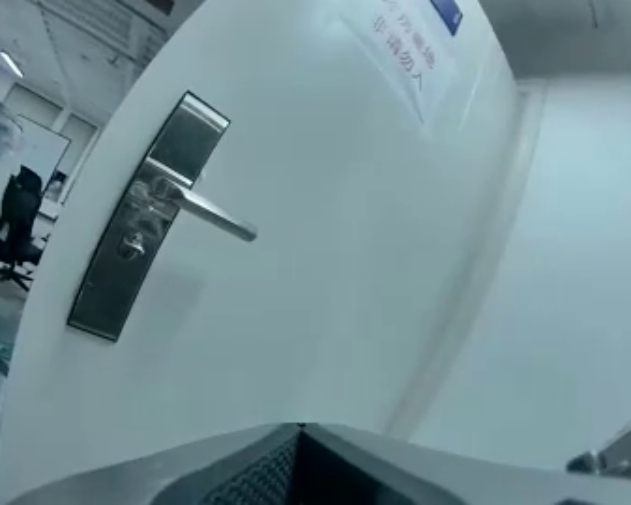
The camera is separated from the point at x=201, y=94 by 0.331 m.
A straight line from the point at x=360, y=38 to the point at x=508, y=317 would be 0.743 m long.
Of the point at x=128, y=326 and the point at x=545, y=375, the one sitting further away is the point at x=545, y=375.
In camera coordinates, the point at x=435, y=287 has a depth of 0.712 m.
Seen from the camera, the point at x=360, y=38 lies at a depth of 0.454 m.
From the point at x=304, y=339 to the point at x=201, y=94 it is 0.422 m.
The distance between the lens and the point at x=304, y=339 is 0.496 m.
